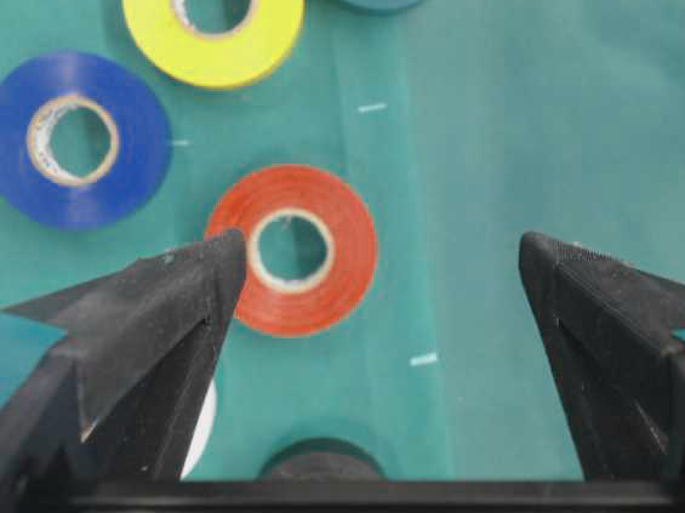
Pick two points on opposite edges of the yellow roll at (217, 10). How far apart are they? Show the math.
Real span ≈ 7.6 cm
Opposite edges: (124, 10), (302, 10)
Span in the image = 302 - 124 = 178 px
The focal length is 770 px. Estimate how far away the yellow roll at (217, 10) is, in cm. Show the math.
Depth = focal length * real span / span in the image = 770 * 7.6 / 178 = 32.9 cm
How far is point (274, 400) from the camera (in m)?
0.36
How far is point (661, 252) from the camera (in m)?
0.38
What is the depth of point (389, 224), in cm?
36.1
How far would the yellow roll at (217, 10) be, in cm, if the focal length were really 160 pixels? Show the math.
Depth = focal length * real span / span in the image = 160 * 7.6 / 178 = 6.8 cm
